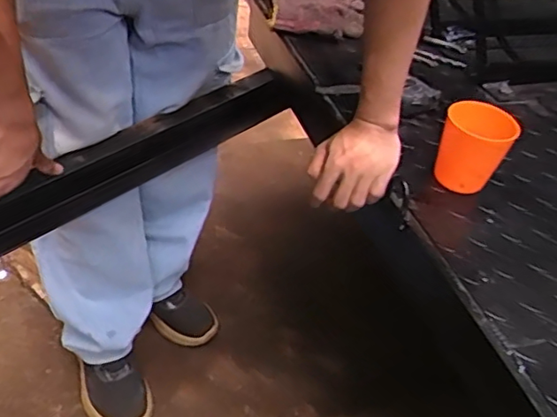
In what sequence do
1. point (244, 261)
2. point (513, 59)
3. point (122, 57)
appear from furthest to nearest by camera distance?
point (244, 261), point (513, 59), point (122, 57)

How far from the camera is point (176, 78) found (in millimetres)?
779

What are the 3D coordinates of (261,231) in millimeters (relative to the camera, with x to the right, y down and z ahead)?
(-38, 50, 1234)

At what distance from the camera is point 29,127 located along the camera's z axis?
1.953 feet

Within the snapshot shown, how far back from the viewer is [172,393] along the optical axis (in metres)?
1.033

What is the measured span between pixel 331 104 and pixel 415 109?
112 mm

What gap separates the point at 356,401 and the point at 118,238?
1.782 ft

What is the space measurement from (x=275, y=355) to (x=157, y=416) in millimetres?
277

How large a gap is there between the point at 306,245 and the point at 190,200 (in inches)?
10.59

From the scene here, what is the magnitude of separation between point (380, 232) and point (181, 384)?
0.590 meters

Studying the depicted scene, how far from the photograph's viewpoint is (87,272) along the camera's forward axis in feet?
3.006

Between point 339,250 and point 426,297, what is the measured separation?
0.510 meters

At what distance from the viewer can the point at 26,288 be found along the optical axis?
118.1 cm

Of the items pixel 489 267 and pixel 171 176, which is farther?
pixel 171 176

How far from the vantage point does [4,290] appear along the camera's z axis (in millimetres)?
1162

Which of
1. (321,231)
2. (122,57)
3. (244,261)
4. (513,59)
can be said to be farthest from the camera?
(244,261)

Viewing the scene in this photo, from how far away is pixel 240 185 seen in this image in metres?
1.378

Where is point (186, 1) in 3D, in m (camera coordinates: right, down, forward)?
(-0.118, -0.265, 0.708)

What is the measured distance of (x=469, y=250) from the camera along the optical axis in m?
0.570

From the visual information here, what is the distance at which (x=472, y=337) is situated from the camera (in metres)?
0.515

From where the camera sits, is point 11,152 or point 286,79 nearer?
point 11,152

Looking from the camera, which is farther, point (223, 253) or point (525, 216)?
point (223, 253)

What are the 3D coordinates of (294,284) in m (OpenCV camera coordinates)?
(0.035, 0.160, 1.175)
